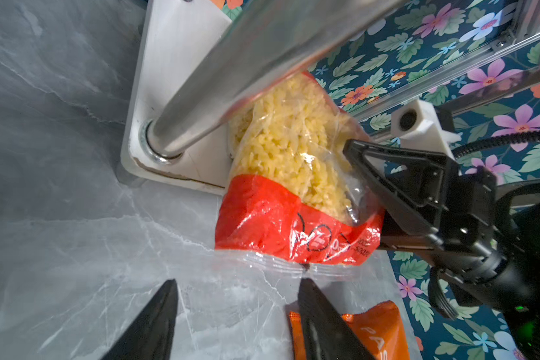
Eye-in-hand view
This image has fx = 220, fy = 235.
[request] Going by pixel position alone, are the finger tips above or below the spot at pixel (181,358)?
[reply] above
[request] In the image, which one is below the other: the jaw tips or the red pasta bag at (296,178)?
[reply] the jaw tips
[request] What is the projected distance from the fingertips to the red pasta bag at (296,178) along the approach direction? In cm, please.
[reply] 6.4 cm
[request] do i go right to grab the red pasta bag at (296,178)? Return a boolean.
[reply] true
